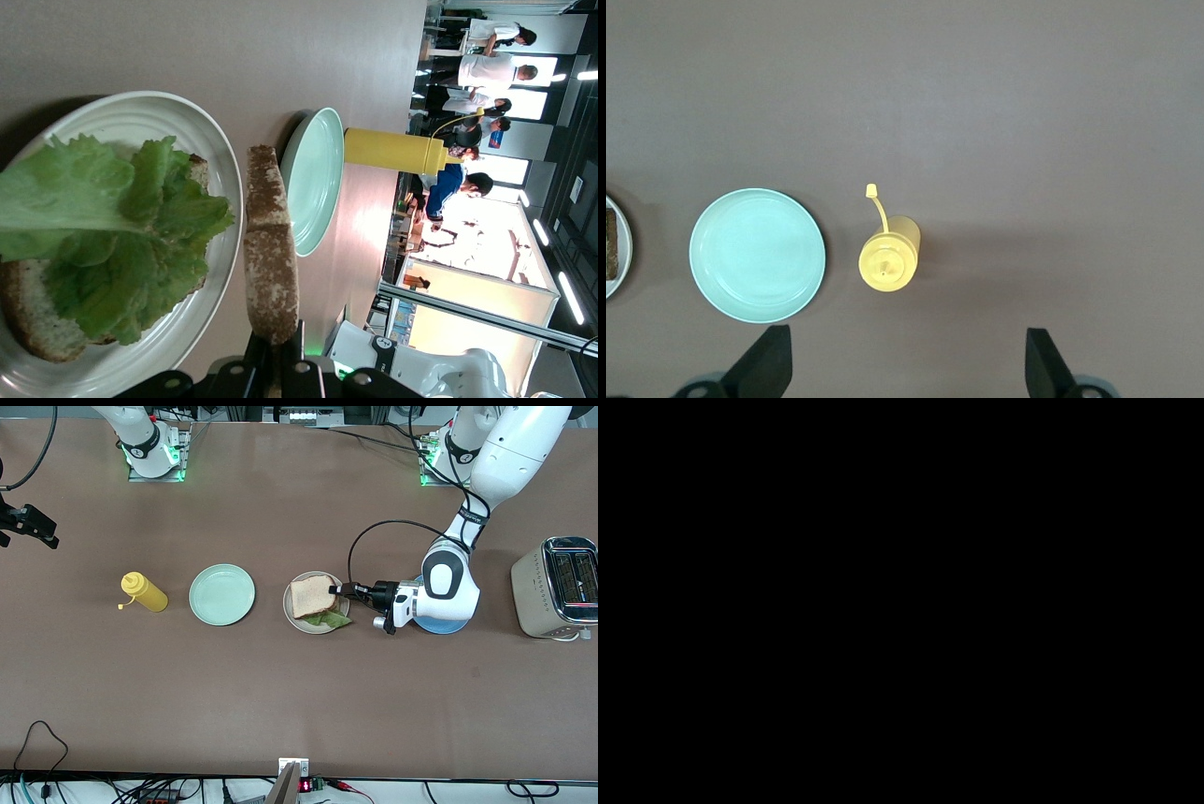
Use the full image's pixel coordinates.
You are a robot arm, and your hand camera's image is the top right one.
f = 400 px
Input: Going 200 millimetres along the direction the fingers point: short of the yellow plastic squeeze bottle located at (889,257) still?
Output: Yep.
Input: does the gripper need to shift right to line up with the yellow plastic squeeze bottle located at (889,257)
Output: Nope.
